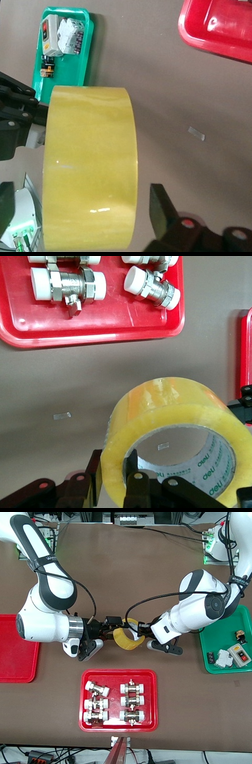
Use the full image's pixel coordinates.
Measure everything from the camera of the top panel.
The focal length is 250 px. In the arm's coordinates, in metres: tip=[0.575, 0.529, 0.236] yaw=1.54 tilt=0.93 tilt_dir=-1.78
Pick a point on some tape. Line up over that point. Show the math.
Tape: pixel (90, 156)
Where the gripper would land: (242, 148)
Error right in the image ≈ 0.030 m, after correcting for the viewing angle (in raw pixels, the point is left of the landing spot)
Error up in the image ≈ 0.029 m, after correcting for the viewing angle (in raw pixels, the point is below the landing spot)
Image right, in the arm's axes = (cos(yaw), sin(yaw)) = (cos(1.54), sin(1.54)) = (0.031, 1.000)
Image up, in the arm's axes = (-sin(yaw), cos(yaw)) = (-1.000, 0.031)
Move = error right · image right + error up · image up = 0.030 · (0.031, 1.000) + 0.029 · (-1.000, 0.031) = (-0.028, 0.031) m
New position = tip + move = (0.575, 0.529) + (-0.028, 0.031) = (0.547, 0.560) m
Length of the move = √((-0.028)² + 0.031²) = 0.042 m
Lined up before moving (within 0.02 m)? 0.042 ≥ 0.02, so no
